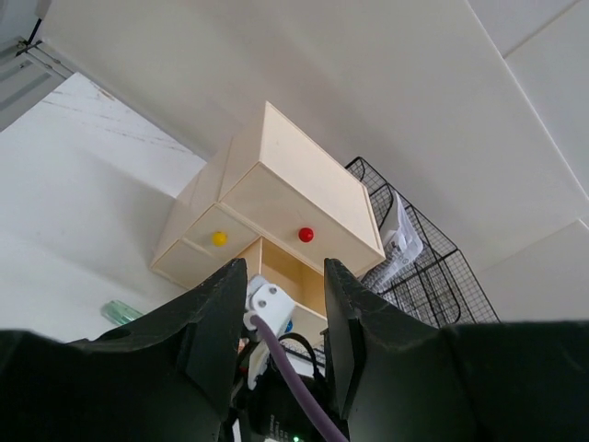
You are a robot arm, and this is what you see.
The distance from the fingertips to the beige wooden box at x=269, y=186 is 27.4 cm.
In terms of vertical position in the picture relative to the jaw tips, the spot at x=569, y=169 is further up.
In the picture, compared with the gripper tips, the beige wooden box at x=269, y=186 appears higher.
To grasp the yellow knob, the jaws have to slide left.
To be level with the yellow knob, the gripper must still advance 19.7 cm.
